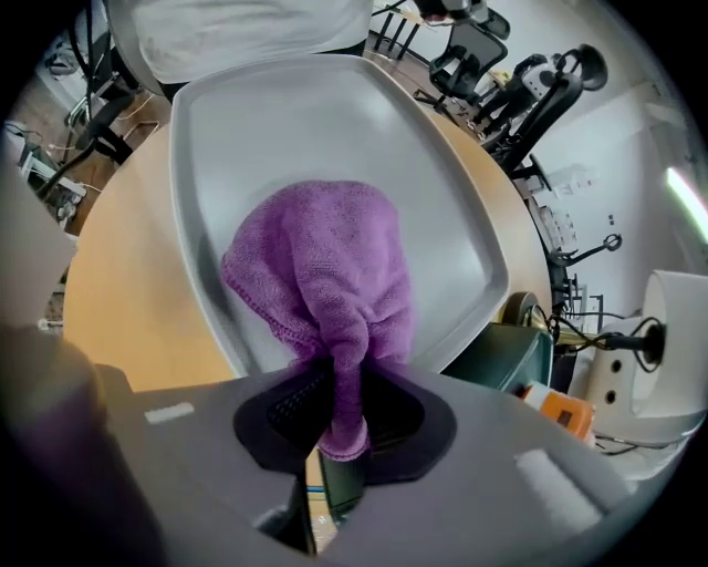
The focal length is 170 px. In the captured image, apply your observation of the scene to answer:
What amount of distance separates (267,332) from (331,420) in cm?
7.3

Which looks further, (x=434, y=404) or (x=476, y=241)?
(x=476, y=241)

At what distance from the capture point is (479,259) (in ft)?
0.532

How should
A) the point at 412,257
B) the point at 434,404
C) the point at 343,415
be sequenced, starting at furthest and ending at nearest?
the point at 412,257 > the point at 343,415 > the point at 434,404

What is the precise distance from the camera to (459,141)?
0.663 ft

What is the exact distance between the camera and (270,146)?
115 mm

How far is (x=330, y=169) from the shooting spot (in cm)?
12.7

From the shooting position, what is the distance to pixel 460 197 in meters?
0.155

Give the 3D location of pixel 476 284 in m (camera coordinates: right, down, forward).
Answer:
(0.134, 0.006, 0.158)

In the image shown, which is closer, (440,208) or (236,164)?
(236,164)

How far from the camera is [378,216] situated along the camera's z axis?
105mm

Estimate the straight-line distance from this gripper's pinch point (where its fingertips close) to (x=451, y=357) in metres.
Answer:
0.087

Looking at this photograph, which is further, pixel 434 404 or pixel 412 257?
pixel 412 257

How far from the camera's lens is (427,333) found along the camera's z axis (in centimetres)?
13.4

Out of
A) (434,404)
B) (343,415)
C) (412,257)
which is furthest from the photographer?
(412,257)

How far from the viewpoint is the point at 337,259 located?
99 mm

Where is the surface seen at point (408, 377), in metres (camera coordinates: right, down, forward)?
(0.027, 0.048, 0.072)

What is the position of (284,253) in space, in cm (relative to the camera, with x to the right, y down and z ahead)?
(-4.4, -1.6, 10.1)

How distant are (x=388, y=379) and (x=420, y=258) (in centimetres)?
10.4

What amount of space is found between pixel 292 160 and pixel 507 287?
25.0cm

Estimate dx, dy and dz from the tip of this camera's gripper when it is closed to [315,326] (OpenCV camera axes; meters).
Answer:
(-0.016, -0.024, -0.008)

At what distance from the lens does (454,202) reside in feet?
0.523

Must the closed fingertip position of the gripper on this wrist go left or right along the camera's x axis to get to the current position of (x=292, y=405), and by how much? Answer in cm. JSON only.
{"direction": "left", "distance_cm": 1.9}

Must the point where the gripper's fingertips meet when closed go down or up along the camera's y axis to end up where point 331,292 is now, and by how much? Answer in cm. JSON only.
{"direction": "up", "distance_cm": 4.4}

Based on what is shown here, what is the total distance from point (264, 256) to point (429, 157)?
198 millimetres

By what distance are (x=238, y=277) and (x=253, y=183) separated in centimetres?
7.6

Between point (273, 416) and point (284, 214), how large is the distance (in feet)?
0.354
